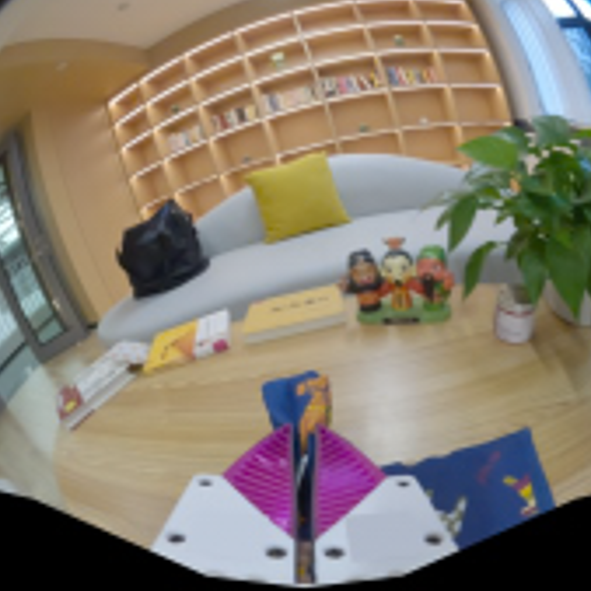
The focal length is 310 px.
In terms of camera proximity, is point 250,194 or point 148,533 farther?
point 250,194

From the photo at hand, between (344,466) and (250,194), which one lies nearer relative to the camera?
(344,466)

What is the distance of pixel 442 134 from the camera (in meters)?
2.418

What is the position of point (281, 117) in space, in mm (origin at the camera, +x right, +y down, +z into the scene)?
(-143, -1701, 2557)

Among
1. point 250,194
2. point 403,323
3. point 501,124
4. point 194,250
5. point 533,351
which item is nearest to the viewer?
point 533,351

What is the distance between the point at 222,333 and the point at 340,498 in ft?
1.897

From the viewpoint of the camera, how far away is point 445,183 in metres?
1.318

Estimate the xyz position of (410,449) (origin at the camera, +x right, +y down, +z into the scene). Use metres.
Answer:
(0.132, 0.175, 0.301)

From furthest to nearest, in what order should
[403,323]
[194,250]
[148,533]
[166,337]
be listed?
[194,250]
[166,337]
[403,323]
[148,533]

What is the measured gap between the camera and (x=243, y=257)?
1.361 meters

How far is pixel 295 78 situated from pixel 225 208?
1.826m

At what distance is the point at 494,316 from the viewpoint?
41.0cm

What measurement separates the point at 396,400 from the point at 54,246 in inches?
111.13

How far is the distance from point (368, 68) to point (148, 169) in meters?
2.434

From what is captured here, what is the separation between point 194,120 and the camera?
8.618 ft

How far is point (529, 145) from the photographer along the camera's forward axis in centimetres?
30.9

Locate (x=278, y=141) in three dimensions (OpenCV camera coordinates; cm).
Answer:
(-17.5, -147.6, 266.8)

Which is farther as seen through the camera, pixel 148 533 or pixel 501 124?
pixel 501 124

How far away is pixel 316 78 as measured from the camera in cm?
222.3

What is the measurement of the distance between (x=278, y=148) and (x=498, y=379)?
276.5 centimetres

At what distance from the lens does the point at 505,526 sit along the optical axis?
16.3cm

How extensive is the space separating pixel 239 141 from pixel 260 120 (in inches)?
13.65

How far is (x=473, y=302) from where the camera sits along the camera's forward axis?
0.506 metres
